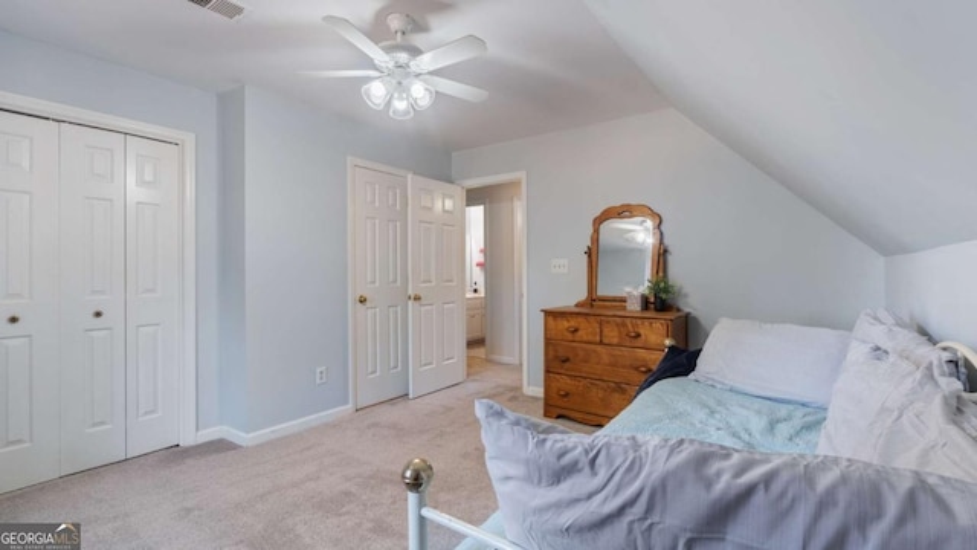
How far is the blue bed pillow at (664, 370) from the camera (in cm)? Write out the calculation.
Endpoints: (634, 397), (700, 349)
True size ~ 42.6 cm
Size in the image = sqrt((700 - 634)**2 + (397 - 349)**2) = 82 px
Focal length ~ 450 px
Depth = focal length * true size / size in the image = 450 * 42.6 / 82 = 233.8 cm
